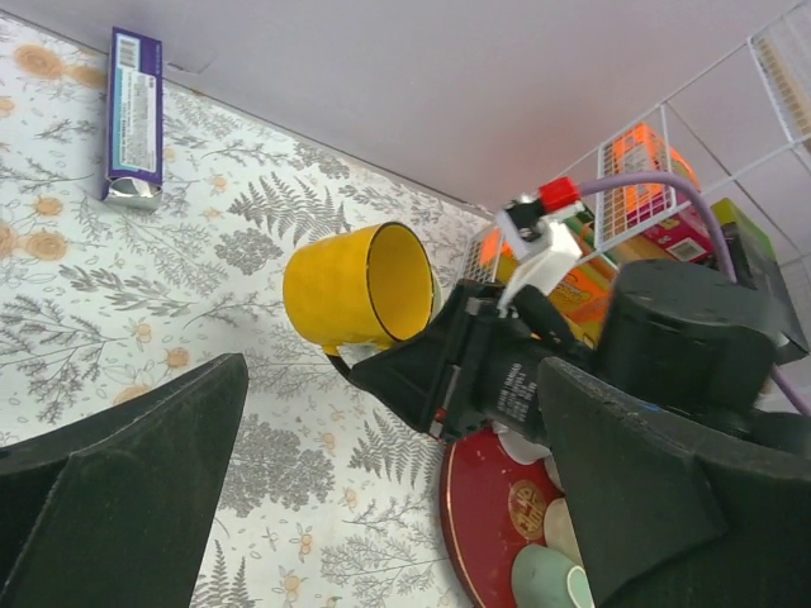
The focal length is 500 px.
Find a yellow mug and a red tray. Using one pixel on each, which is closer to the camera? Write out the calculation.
Yellow mug: pixel (359, 288), depth ≈ 32.5 cm
Red tray: pixel (494, 499), depth ≈ 59.2 cm
Compare the depths: 32.5 < 59.2
Closer to the camera: yellow mug
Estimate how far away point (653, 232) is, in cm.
52.3
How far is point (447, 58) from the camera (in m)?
0.58
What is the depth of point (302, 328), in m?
0.37
